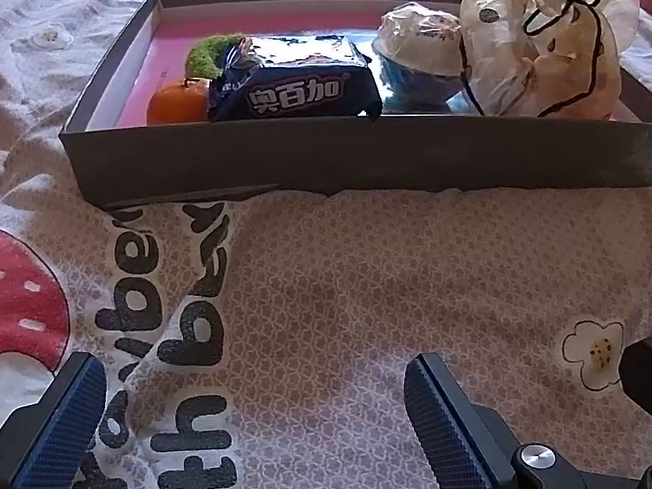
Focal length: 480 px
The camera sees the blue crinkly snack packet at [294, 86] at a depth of 16.8 cm.
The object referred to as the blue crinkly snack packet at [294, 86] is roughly 6.0 cm long.
